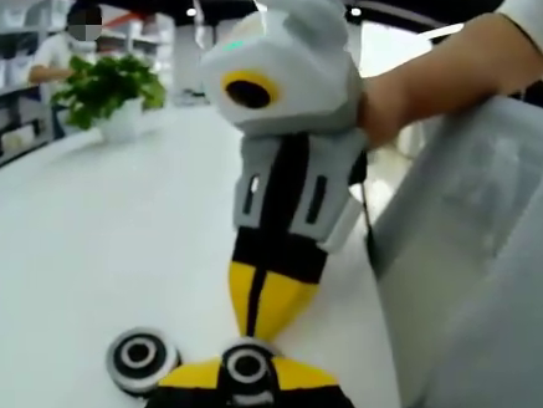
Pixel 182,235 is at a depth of 25.0 cm.
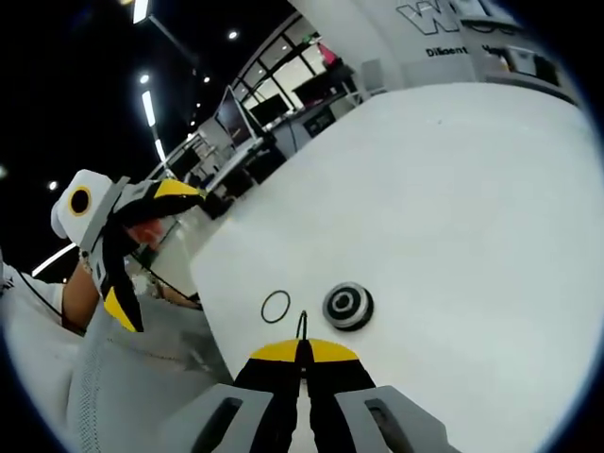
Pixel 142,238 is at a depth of 18.7 cm.
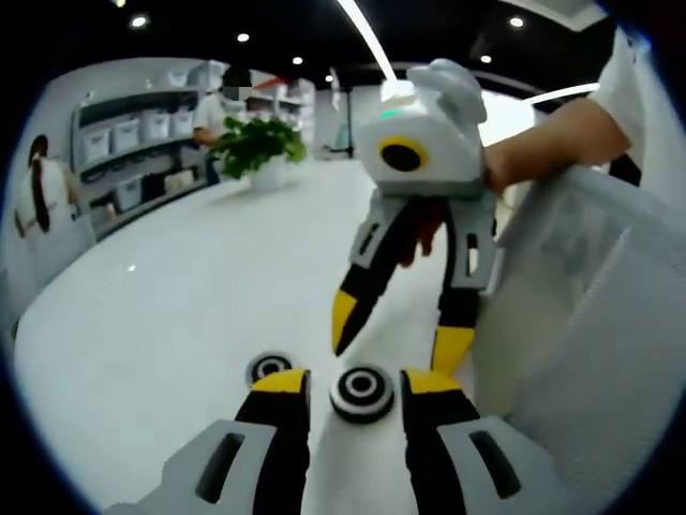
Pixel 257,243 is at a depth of 37.3 cm.
